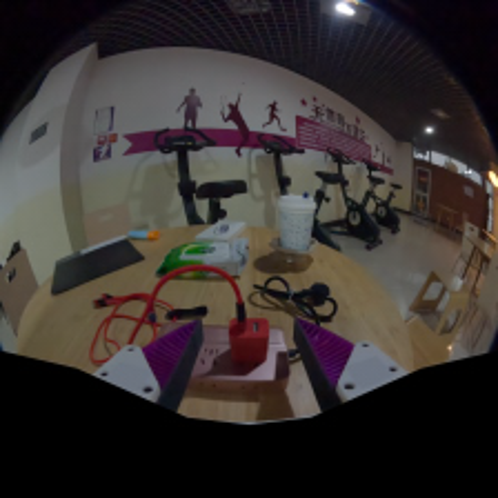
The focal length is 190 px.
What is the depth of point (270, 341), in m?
0.207
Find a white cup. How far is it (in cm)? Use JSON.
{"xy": [296, 214], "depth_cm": 40.0}
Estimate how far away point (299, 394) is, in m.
0.163
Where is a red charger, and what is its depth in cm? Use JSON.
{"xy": [250, 339], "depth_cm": 16.2}
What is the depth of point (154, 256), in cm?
49.4
